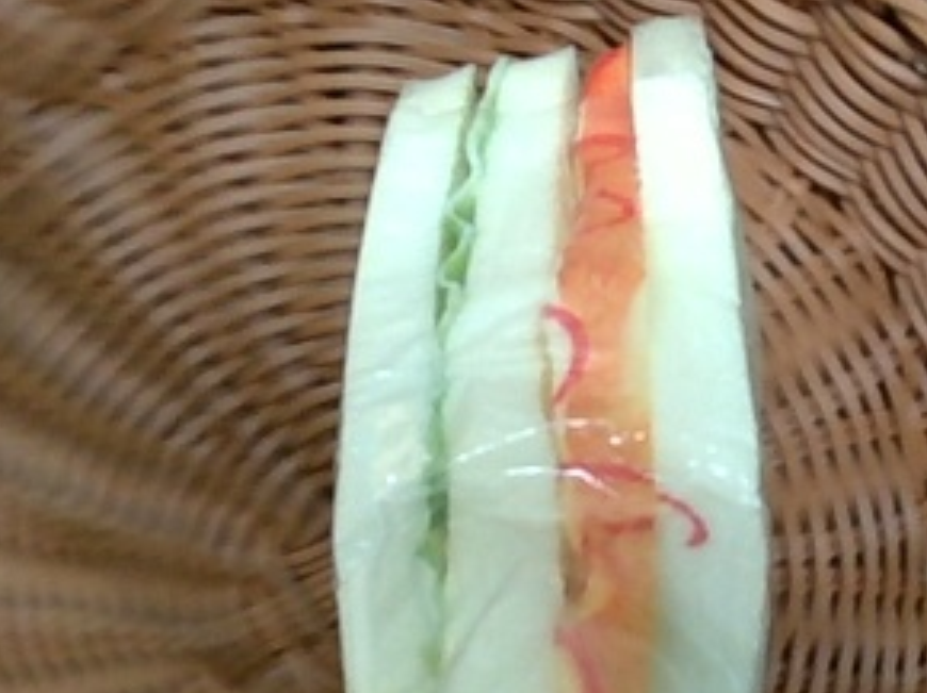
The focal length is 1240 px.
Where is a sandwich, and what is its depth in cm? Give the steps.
Pixel: (554, 608)
Endpoints: (339, 592), (766, 555)
Size in pixels = √((766 − 339)² + (592 − 555)²) = 429 px
True size ≈ 4.7 cm
Distance = focal length × true size / size in pixels = 1240 × 4.7 / 429 = 13.6 cm
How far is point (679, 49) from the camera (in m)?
0.17
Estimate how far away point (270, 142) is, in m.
0.23
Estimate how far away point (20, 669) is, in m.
0.24
